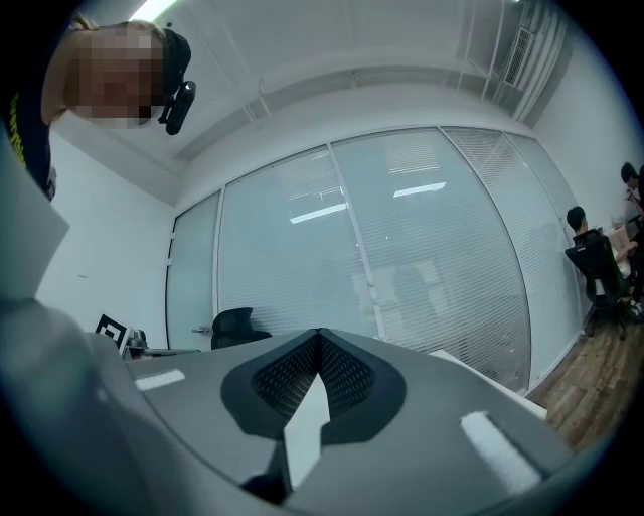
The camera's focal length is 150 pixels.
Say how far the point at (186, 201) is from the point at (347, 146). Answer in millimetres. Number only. 1965
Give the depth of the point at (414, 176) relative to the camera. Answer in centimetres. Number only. 89.0
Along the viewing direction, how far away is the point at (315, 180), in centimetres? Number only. 106.2
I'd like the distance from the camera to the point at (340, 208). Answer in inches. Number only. 37.6
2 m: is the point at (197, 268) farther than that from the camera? no
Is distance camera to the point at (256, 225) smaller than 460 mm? no
